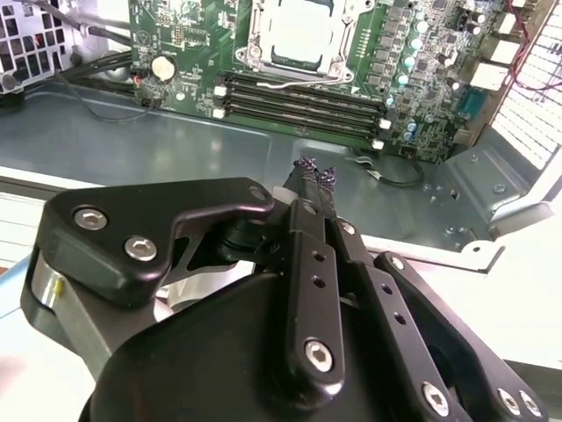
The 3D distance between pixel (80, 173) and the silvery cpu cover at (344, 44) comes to 224 mm.
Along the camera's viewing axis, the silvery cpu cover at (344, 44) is 283 mm out.
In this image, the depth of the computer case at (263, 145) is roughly 315 mm.
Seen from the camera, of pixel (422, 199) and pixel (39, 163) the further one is pixel (422, 199).
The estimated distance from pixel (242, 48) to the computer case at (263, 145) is 83 mm.
